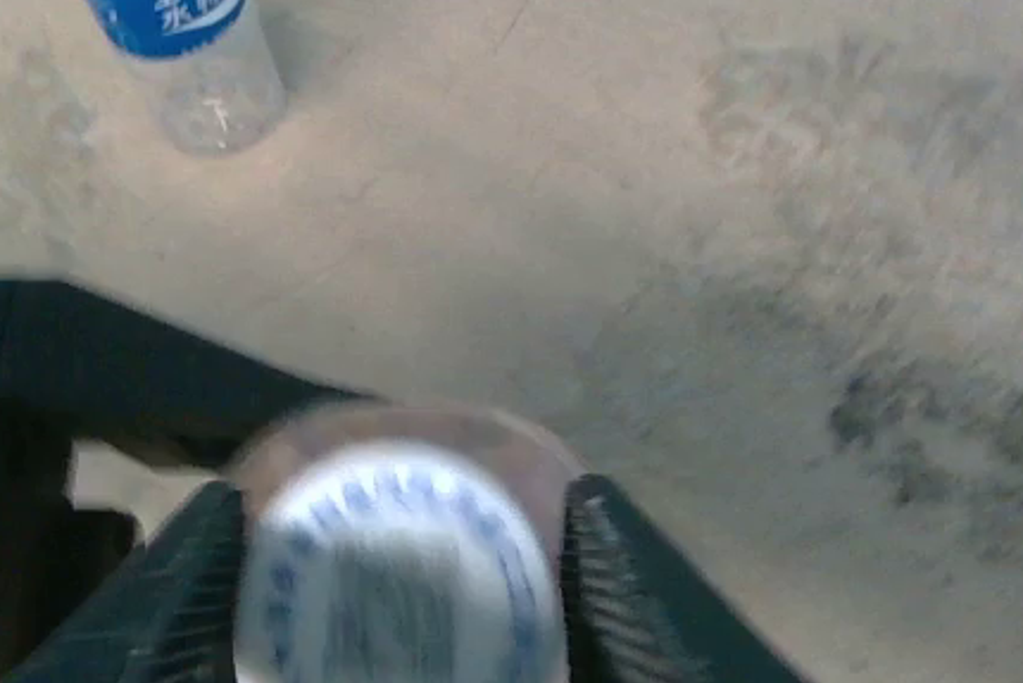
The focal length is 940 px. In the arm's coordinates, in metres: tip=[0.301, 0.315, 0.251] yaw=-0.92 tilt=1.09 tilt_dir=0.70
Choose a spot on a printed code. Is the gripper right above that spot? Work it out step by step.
Printed code: at (388, 627)
Where the gripper would land: (407, 528)
Offset right in the picture ≈ -0.001 m
Offset up in the picture ≈ -0.011 m
Picture right, in the arm's axes = (cos(yaw), sin(yaw)) = (cos(-0.92), sin(-0.92)) = (0.606, -0.796)
Picture up, in the arm's axes = (-sin(yaw), cos(yaw)) = (0.796, 0.606)
Move = offset right × picture right + offset up × picture up = -0.001 × (0.606, -0.796) + (-0.011) × (0.796, 0.606) = (-0.009, -0.006) m
Target = tip + move = (0.301, 0.315) + (-0.009, -0.006) = (0.292, 0.309) m
Distance to move = √((-0.009)² + (-0.006)²) = 0.011 m
Lined up (within 0.02 m)? 0.011 < 0.02, so yes
